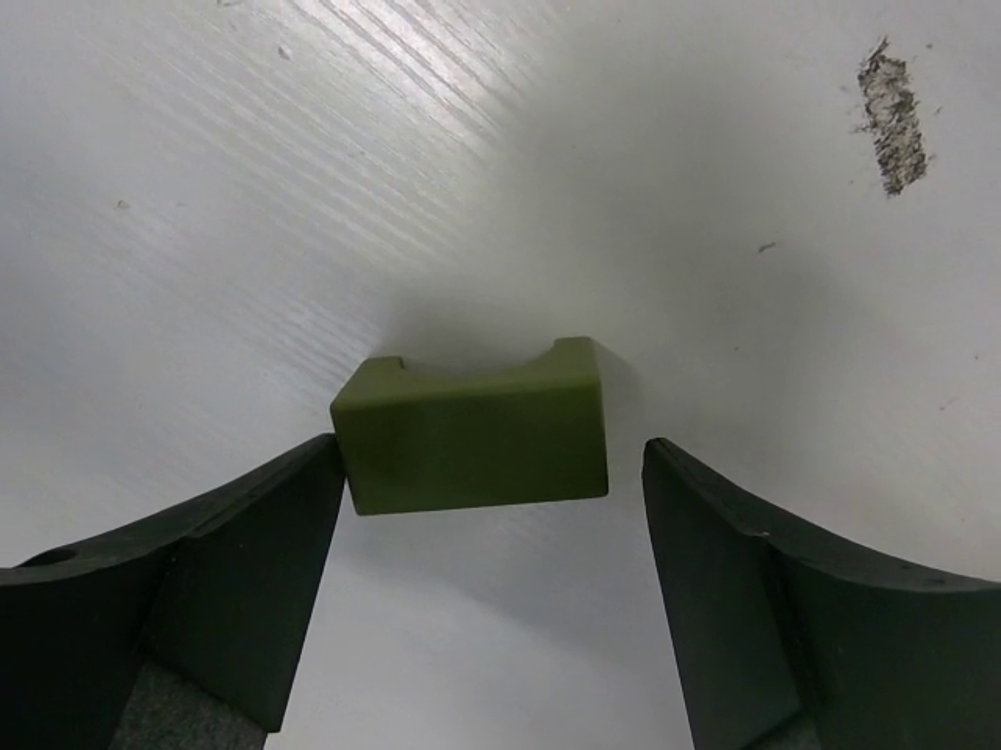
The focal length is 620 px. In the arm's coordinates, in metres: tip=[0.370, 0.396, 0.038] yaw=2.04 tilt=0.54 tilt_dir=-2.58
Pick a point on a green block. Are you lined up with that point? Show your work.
Green block: at (516, 436)
Where the gripper would land: (490, 449)
Error right in the image: about 0.007 m
Error up in the image: about 0.010 m
Image right, in the arm's axes = (cos(yaw), sin(yaw)) = (cos(2.04), sin(2.04)) = (-0.452, 0.892)
Image up, in the arm's axes = (-sin(yaw), cos(yaw)) = (-0.892, -0.452)
Move = error right * image right + error up * image up = 0.007 * (-0.452, 0.892) + 0.010 * (-0.892, -0.452) = (-0.012, 0.002) m
Goal = tip + move = (0.370, 0.396) + (-0.012, 0.002) = (0.358, 0.398) m
Distance to move = sqrt((-0.012)^2 + 0.002^2) = 0.012 m
Lined up (within 0.02 m)? 0.012 < 0.02, so yes
